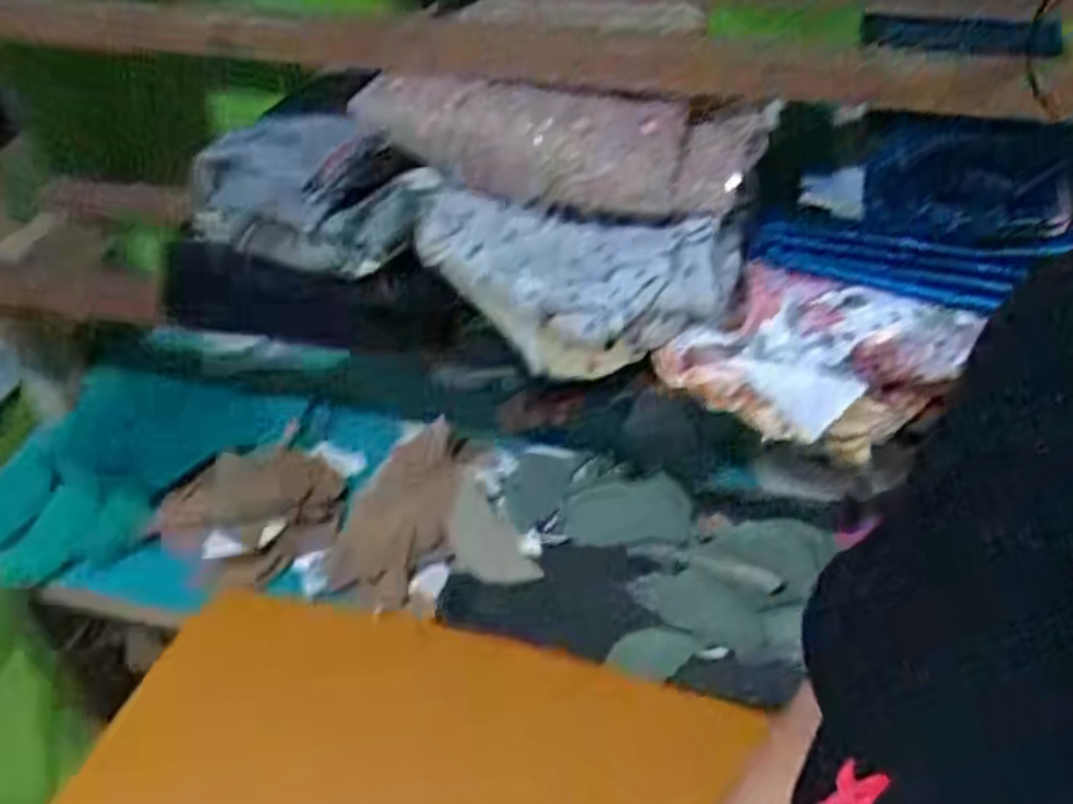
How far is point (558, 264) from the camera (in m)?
0.626
